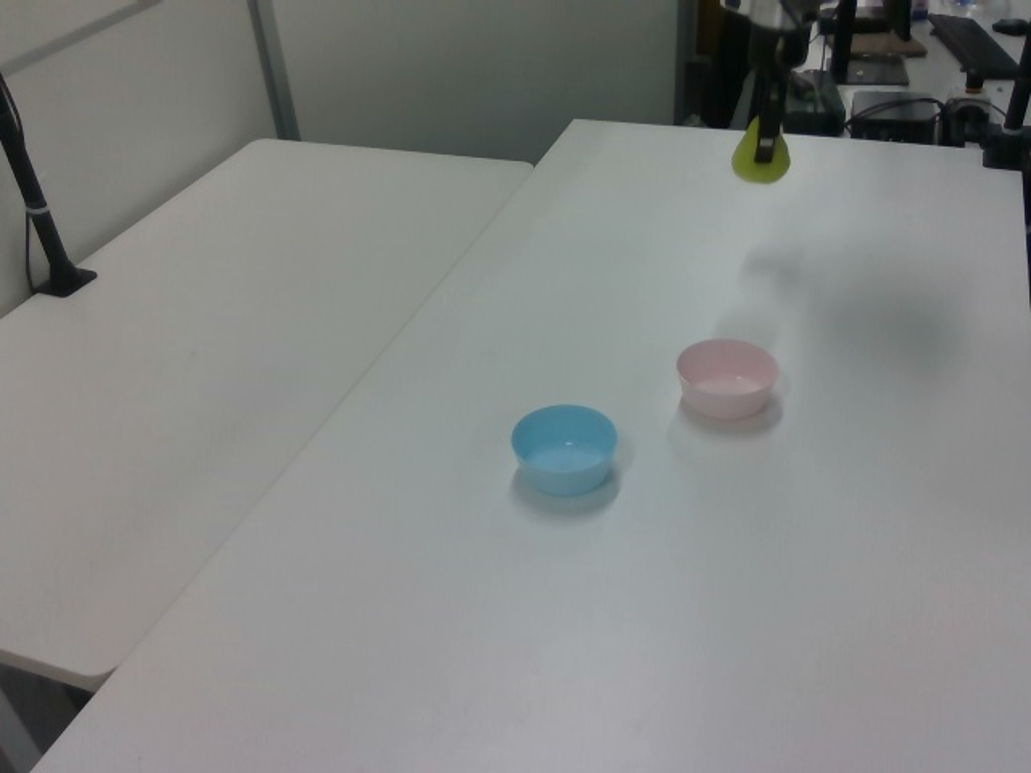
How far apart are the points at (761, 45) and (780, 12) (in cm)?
5.2
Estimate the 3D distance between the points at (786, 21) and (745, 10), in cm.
6.1
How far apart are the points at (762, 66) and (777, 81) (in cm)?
2.6
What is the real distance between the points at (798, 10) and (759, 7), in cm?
12.5
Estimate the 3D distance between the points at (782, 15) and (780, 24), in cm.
1.2
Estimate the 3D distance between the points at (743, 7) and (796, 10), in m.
0.15
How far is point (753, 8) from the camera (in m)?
1.23
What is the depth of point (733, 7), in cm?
126.7
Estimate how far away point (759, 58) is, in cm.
125.6
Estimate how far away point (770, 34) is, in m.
1.25
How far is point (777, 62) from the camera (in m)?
1.25
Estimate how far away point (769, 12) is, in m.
1.21
